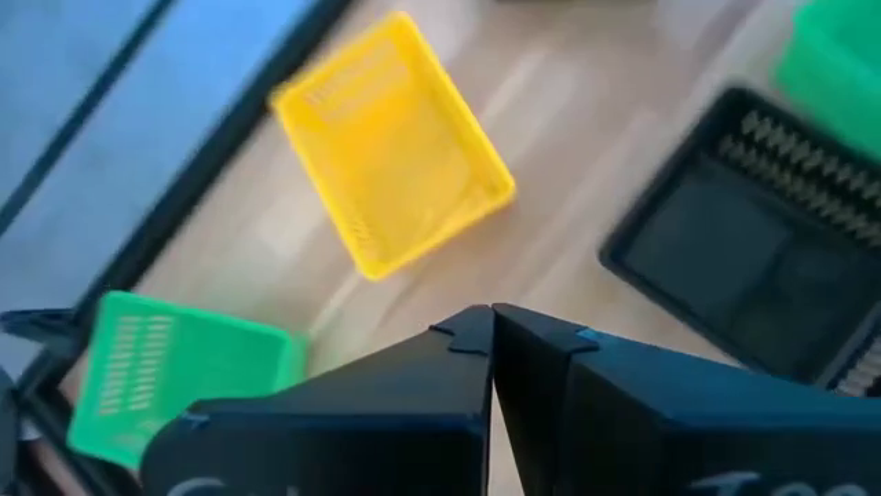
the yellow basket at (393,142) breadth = 4.6in
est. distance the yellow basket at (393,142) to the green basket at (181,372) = 10.0in
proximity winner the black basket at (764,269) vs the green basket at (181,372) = The black basket
